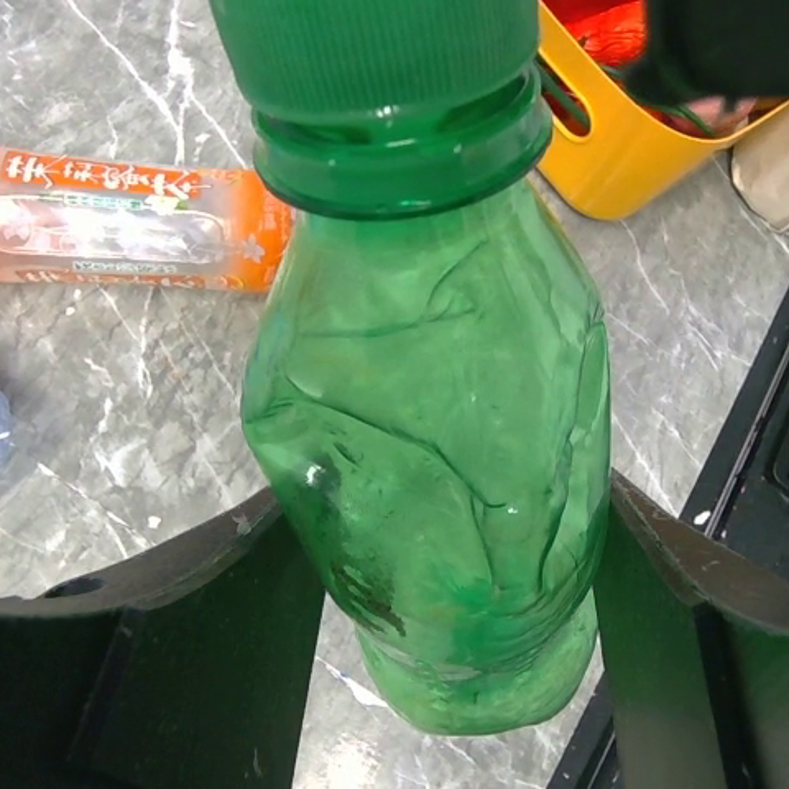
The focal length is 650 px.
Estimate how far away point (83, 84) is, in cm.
37.4
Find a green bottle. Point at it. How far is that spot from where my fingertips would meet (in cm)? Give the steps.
Where the fingertips would meet: pixel (465, 475), depth: about 14.9 cm
Green bottle: pixel (424, 403), depth: about 8.4 cm
Ahead = object depth - fingertip depth = 8.4 - 14.9 = -6.5 cm
Right of the fingertips: about -0.3 cm
Down from the fingertips: about -1.7 cm
Straight-line distance = sqrt(ahead^2 + right^2 + down^2) = sqrt((-6.5)^2 + (-0.3)^2 + (-1.7)^2) = 6.7 cm
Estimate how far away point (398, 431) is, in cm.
8.5
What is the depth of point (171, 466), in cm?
33.4
